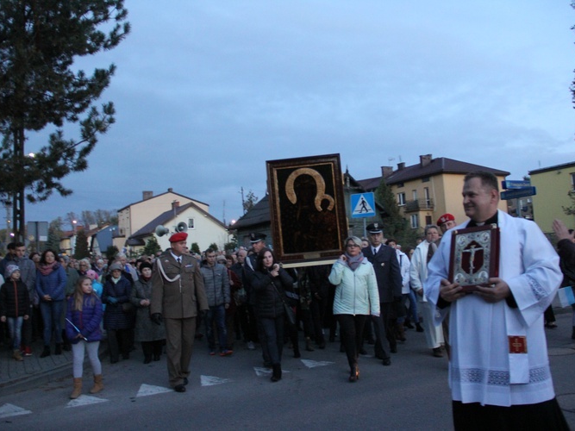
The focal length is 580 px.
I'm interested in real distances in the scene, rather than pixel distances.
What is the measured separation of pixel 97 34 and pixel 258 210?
26.8 metres

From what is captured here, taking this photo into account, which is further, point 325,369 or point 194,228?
point 194,228

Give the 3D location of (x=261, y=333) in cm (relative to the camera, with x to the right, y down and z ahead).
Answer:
(-40, 184, 903)

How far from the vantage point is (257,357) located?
34.7 ft

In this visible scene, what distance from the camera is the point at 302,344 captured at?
37.8 feet

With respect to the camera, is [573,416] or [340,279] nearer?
[573,416]

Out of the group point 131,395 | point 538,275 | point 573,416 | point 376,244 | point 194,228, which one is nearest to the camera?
point 538,275

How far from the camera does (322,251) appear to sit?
404 inches

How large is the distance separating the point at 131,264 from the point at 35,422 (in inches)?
426

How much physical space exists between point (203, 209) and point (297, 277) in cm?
6461

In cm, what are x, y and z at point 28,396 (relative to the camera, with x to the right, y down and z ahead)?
(-375, 262, 834)

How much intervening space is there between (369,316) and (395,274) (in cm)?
84

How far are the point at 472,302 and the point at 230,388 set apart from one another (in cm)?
537

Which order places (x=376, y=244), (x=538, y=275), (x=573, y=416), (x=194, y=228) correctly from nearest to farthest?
1. (x=538, y=275)
2. (x=573, y=416)
3. (x=376, y=244)
4. (x=194, y=228)

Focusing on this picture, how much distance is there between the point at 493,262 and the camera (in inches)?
134

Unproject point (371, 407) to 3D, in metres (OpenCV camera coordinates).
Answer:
(0.95, 2.18, 6.56)

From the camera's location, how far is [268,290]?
876 cm

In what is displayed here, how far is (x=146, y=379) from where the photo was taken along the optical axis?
9.02 meters

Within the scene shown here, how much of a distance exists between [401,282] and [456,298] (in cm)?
644

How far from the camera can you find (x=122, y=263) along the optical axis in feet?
38.9

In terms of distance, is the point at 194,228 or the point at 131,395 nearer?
the point at 131,395

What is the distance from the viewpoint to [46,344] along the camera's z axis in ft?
35.6

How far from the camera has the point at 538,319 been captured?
3364 millimetres
